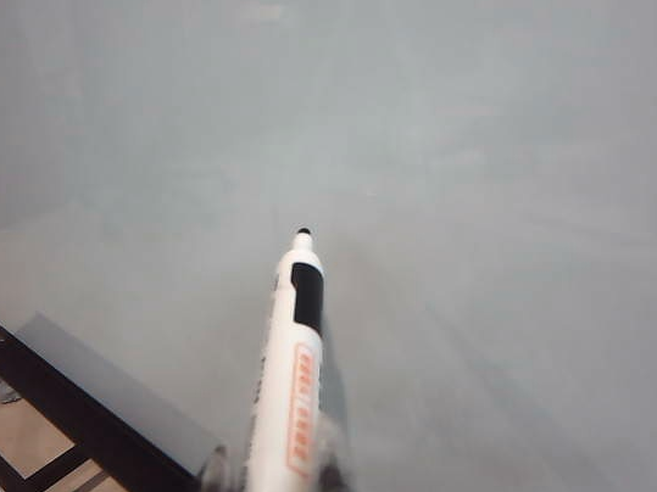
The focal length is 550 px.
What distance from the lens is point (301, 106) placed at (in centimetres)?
21.9

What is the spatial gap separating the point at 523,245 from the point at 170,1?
0.602 feet

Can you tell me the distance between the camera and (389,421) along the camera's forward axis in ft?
0.83

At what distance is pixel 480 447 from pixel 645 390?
7.2cm

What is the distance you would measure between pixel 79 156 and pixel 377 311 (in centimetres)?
22.4

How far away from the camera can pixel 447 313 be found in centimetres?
20.9

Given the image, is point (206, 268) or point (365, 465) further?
point (206, 268)

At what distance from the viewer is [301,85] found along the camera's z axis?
0.708 ft

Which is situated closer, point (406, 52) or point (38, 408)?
point (406, 52)

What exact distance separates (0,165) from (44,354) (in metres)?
0.20

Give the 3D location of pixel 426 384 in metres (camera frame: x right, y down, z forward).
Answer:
(0.040, 0.057, 0.229)

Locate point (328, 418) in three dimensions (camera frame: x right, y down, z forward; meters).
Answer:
(0.000, 0.087, 0.281)

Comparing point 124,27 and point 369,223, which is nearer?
point 369,223

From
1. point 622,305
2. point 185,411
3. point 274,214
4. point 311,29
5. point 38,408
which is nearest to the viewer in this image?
point 622,305

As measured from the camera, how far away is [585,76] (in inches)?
6.00

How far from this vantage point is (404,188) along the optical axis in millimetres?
202

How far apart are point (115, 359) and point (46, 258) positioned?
0.10 meters

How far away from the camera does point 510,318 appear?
0.633ft

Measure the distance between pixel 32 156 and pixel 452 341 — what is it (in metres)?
0.32

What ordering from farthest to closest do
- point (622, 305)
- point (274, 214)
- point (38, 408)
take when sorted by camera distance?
point (38, 408)
point (274, 214)
point (622, 305)

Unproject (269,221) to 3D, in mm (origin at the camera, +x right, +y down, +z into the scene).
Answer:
(-27, -12, 256)

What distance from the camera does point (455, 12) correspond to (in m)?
0.17

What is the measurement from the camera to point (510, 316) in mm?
193
